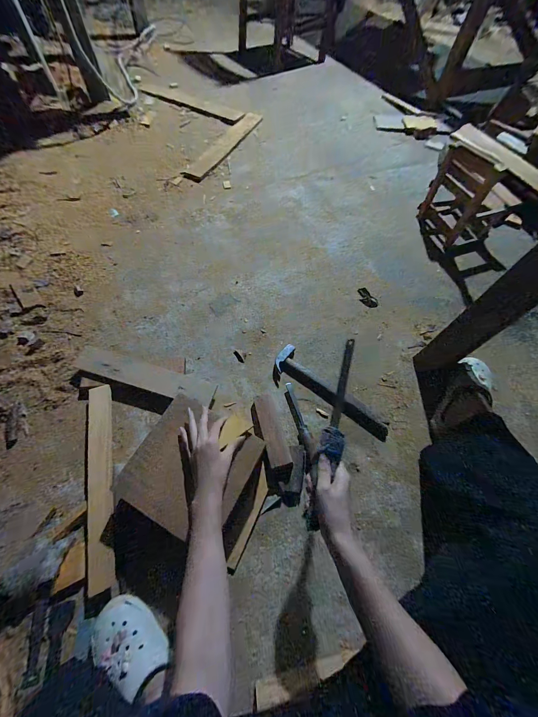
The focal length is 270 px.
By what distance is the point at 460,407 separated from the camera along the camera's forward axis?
0.662 meters

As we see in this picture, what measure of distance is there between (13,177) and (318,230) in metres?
1.273

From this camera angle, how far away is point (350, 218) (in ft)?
3.654

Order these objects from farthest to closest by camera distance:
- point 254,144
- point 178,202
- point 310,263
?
point 254,144
point 178,202
point 310,263

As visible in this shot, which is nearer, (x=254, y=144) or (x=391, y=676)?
(x=391, y=676)

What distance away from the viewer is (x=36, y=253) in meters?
0.922

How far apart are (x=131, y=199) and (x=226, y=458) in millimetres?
1111

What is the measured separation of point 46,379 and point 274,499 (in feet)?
2.155

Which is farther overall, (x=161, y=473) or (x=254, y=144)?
(x=254, y=144)

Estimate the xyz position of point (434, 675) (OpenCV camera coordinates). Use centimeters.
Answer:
(18.3, 35.1, 30.4)

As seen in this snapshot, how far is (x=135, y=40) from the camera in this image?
181.3 centimetres

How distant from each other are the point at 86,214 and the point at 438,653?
145.3 cm

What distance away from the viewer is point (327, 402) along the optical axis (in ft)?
2.397

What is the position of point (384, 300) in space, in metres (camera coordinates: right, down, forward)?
(0.384, -0.192, 0.913)

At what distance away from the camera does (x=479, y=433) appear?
0.604 m

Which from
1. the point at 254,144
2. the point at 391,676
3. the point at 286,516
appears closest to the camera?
the point at 391,676

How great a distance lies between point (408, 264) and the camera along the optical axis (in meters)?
1.008

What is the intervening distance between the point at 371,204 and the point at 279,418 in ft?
3.348

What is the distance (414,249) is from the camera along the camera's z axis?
3.472 ft

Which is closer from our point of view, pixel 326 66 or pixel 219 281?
pixel 219 281

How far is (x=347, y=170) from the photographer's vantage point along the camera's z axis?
1.319 metres

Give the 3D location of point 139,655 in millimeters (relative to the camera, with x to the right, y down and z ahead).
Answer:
(-207, 476, 441)

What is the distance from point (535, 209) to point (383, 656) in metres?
1.543
